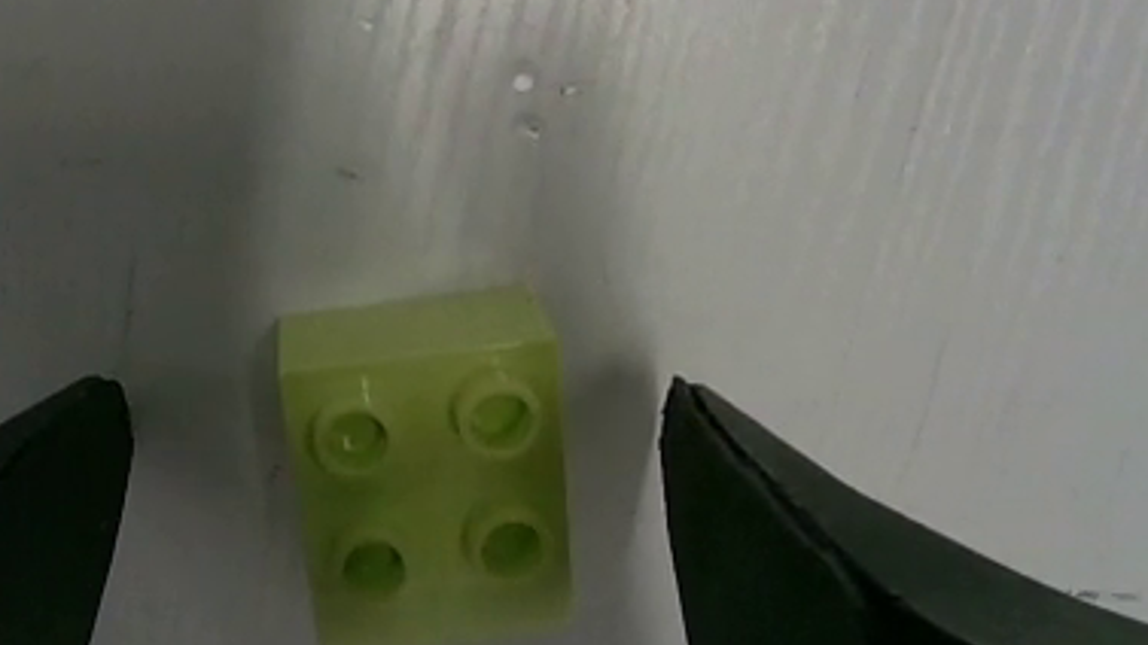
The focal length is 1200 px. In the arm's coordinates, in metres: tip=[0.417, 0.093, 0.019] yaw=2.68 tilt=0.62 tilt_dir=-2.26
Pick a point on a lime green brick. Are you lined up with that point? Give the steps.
Lime green brick: at (427, 473)
Spot straight below the gripper: (392, 406)
Offset right in the image ≈ 0.002 m
Offset up in the image ≈ -0.002 m
Image right, in the arm's axes = (cos(yaw), sin(yaw)) = (cos(2.68), sin(2.68)) = (-0.895, 0.445)
Image up, in the arm's axes = (-sin(yaw), cos(yaw)) = (-0.445, -0.895)
Move = offset right × image right + offset up × image up = 0.002 × (-0.895, 0.445) + (-0.002) × (-0.445, -0.895) = (-0.001, 0.003) m
New position = tip + move = (0.417, 0.093) + (-0.001, 0.003) = (0.416, 0.096) m
Length of the move = √((-0.001)² + 0.003²) = 0.003 m
Lined up (within 0.02 m)? 0.003 < 0.02, so yes
